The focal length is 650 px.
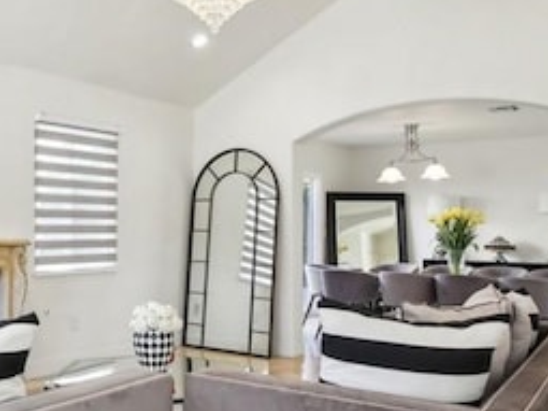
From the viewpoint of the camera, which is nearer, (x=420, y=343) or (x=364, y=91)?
(x=420, y=343)

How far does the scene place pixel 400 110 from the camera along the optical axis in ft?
20.4

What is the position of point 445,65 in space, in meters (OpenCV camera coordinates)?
(1.31, -1.10, 5.58)

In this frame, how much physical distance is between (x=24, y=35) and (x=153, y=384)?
3578 millimetres

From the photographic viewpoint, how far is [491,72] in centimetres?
544

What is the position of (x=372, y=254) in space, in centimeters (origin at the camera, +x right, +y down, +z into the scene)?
(125, 68, 915)

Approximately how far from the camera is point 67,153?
5463mm

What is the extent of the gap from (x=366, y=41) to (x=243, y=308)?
2665 mm

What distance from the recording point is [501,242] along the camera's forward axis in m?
8.48

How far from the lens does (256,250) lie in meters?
6.38

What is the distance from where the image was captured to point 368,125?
7.61m

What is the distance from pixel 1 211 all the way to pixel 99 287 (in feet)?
4.08

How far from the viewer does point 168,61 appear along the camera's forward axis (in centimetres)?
579

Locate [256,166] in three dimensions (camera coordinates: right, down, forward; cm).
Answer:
(-20, -37, 647)

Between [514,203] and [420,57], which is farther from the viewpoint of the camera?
[514,203]

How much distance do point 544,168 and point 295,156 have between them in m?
3.73

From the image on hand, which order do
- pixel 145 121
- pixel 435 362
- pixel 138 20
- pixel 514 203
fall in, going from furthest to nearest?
pixel 514 203 → pixel 145 121 → pixel 138 20 → pixel 435 362

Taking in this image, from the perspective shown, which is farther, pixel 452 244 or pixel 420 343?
pixel 452 244

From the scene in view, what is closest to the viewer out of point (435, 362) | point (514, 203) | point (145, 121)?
point (435, 362)

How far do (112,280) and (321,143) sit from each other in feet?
13.1

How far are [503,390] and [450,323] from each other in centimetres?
26

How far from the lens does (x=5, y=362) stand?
1606 mm

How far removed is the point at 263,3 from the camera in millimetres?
5510
